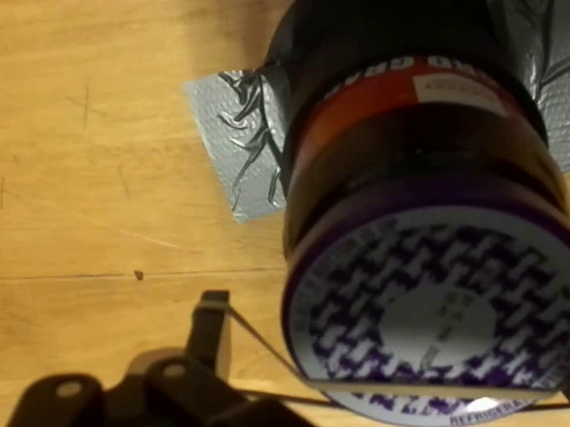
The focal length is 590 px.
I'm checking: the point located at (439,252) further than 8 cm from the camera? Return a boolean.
true
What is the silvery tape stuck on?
The wooden surface
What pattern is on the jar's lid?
The lid has a purple and white woven-looking pattern around a plain pale center.
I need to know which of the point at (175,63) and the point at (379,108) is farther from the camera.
the point at (175,63)
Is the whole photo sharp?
No, the photo is somewhat soft and blurry, including the lettering on the lid.
